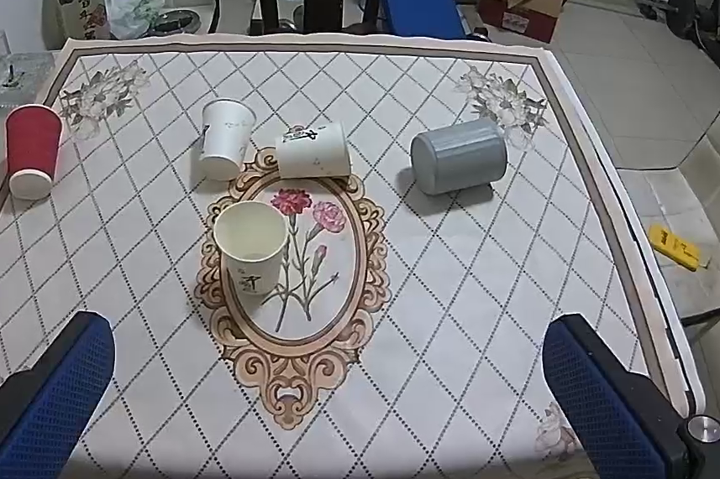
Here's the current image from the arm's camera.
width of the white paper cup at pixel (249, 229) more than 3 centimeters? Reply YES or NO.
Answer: YES
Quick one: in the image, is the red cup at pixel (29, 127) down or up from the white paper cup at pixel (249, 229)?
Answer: Up
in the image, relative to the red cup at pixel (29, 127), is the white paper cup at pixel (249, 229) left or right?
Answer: Right
